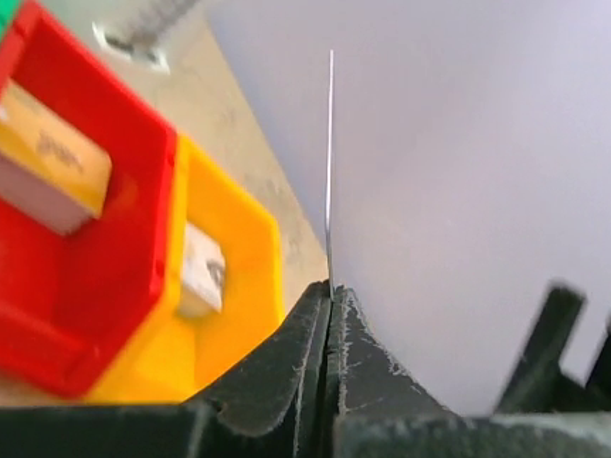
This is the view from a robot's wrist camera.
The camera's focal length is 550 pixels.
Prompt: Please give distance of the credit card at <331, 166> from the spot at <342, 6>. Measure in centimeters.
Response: ~21.2 cm

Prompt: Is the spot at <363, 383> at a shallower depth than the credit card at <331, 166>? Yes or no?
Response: Yes

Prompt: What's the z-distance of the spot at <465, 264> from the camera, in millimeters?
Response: I'd say 725 mm.

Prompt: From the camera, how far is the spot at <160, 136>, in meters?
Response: 0.378 m, roughly.

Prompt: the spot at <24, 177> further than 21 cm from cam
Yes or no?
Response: Yes

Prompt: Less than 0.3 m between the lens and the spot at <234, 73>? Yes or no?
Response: No

